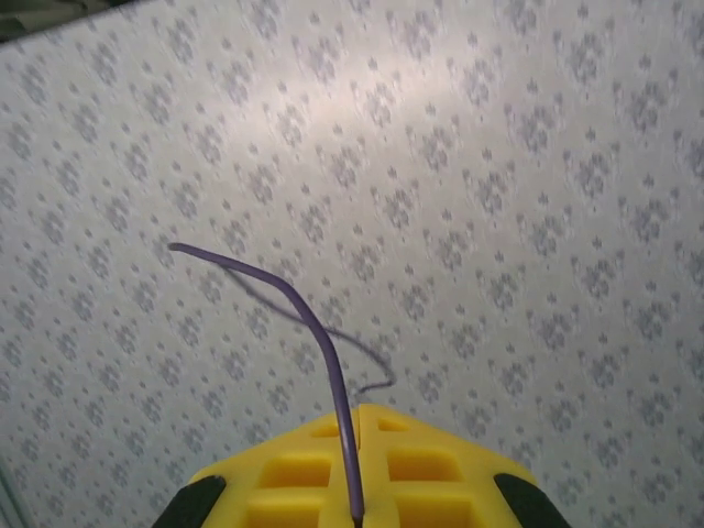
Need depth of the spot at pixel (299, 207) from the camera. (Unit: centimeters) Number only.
57.5
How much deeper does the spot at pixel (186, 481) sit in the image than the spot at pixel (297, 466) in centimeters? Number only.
67.6
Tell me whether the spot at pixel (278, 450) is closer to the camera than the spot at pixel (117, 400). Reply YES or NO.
YES
